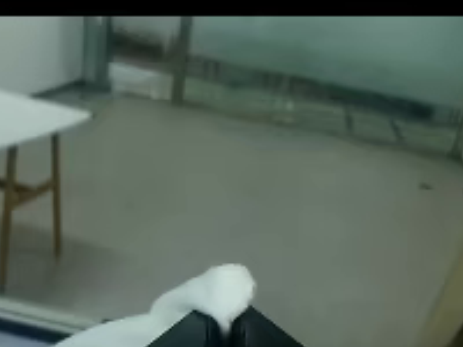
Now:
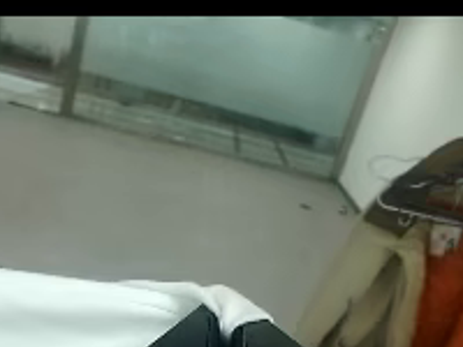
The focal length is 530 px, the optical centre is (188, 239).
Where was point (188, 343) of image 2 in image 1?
on the gripper
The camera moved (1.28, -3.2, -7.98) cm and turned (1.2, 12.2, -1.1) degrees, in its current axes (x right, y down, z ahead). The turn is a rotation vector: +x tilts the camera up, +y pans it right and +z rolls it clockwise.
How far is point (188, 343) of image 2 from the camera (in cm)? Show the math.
Same point in image 1: it moves with the camera, so can't triangulate
Depth by eye ≈ 12.8 cm
